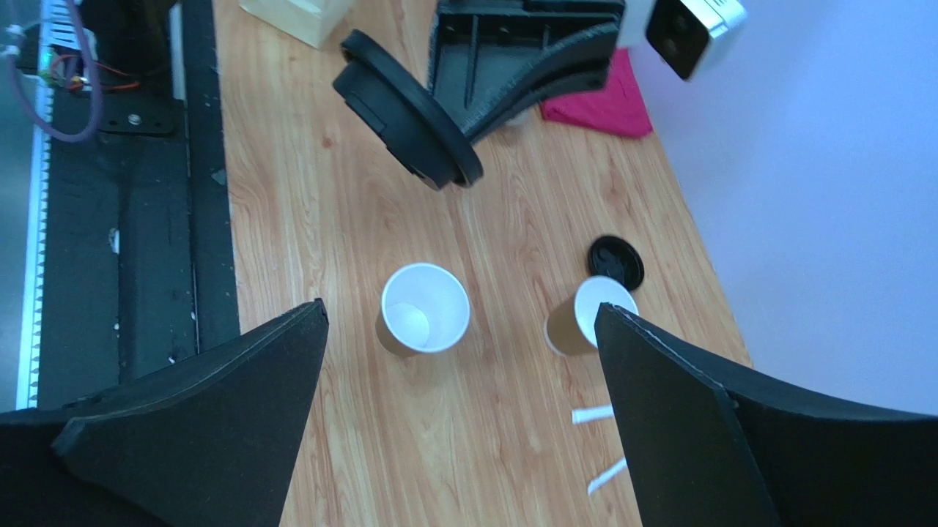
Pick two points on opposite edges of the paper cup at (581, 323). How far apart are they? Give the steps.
Physical size ≈ 11.5 cm
Opposite edges: (552, 350), (623, 286)
Apparent size = √((623 − 552)² + (350 − 286)²) = 96 px
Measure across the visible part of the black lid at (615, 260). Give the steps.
Physical size ≈ 8.6 cm
Opposite edges: (589, 249), (643, 272)
Apparent size = √((643 − 589)² + (272 − 249)²) = 59 px
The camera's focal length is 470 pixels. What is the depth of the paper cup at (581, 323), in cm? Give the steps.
Depth = focal length × physical size ÷ apparent size = 470 × 11.5 ÷ 96 = 56.3 cm
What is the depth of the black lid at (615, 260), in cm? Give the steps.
Depth = focal length × physical size ÷ apparent size = 470 × 8.6 ÷ 59 = 68.5 cm
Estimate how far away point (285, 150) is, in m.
0.562
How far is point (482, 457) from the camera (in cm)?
51.3
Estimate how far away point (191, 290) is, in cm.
46.6
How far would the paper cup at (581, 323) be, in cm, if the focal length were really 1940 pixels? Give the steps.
Depth = focal length × physical size ÷ apparent size = 1940 × 11.5 ÷ 96 = 232.4 cm
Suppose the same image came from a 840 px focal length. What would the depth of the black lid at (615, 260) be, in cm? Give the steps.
Depth = focal length × physical size ÷ apparent size = 840 × 8.6 ÷ 59 = 122.4 cm
